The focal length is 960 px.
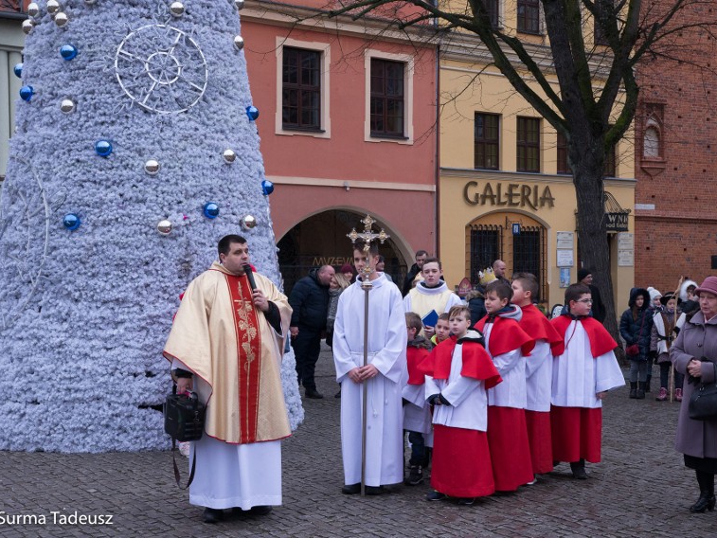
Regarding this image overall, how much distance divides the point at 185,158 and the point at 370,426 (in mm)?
3400

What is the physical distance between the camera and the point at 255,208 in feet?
32.1

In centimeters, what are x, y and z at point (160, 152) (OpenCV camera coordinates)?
(-190, -112, 927)

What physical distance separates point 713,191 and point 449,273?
9761 mm

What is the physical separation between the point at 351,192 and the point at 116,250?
1297cm

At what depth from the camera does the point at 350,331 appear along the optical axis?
776 centimetres

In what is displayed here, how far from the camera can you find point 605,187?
2591cm

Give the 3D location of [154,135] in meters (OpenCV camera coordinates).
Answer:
(-1.96, -1.28, 9.28)

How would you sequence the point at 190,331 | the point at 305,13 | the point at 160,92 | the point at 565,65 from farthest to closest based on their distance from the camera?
the point at 305,13 → the point at 565,65 → the point at 160,92 → the point at 190,331

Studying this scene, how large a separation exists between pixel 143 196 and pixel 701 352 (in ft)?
17.2

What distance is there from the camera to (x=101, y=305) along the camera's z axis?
9.04 m

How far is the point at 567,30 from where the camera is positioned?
52.4 feet

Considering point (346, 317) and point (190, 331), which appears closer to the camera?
point (190, 331)

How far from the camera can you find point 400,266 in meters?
23.0

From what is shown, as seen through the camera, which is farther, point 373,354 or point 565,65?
point 565,65

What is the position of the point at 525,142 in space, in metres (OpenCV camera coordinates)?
(4.29, -3.25, 24.70)

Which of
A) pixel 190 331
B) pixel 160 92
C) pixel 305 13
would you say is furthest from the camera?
pixel 305 13

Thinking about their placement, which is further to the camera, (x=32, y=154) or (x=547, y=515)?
(x=32, y=154)

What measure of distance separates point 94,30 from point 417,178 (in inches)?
551

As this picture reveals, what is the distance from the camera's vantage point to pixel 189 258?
925cm

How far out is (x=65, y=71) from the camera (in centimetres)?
932

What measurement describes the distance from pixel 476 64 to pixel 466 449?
17.6 m

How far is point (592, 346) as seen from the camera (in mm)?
8243
